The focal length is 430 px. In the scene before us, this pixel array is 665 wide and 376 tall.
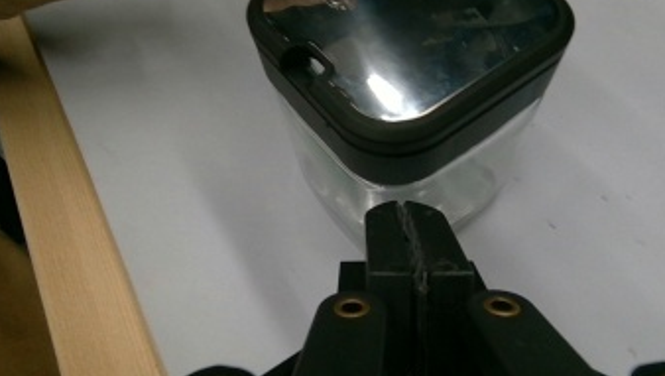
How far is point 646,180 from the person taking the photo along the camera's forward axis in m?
0.176

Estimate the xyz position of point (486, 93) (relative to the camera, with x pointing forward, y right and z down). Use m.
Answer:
(0.101, 0.037, -0.023)

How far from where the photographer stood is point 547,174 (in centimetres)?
18.4

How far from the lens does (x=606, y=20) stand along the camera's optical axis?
0.737 ft

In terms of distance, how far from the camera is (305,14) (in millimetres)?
119

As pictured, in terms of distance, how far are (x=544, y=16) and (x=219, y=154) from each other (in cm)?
15.2

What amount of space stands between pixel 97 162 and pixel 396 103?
0.569 feet

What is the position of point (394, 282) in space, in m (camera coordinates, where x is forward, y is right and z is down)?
(0.074, 0.011, 0.017)

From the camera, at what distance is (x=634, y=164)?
0.181 m

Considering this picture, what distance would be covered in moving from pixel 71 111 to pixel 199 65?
0.070 meters

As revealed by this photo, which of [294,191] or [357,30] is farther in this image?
[294,191]

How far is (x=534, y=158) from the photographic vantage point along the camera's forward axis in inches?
7.42

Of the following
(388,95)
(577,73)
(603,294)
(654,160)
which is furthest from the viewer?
(577,73)

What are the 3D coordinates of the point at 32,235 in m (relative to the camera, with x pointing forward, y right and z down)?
(0.216, -0.144, 0.023)

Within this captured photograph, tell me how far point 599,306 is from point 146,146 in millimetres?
214

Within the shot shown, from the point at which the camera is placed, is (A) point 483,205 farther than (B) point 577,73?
No

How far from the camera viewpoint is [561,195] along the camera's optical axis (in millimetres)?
178

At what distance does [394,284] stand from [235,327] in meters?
0.112

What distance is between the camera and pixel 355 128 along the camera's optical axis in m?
0.101

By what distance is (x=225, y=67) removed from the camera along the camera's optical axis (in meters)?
0.241

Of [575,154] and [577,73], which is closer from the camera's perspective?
[575,154]

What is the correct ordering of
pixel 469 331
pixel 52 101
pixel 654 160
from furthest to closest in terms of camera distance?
pixel 52 101 > pixel 654 160 > pixel 469 331

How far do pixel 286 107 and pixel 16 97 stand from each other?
0.213 metres
